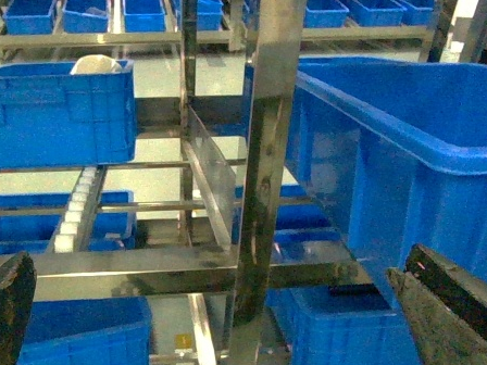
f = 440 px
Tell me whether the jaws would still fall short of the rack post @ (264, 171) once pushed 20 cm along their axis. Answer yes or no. yes
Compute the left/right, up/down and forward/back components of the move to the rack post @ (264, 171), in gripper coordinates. In the end effector's own frame, reaching the rack post @ (264, 171) takes a move of 7.1 cm right, 14.8 cm down and 29.3 cm forward.
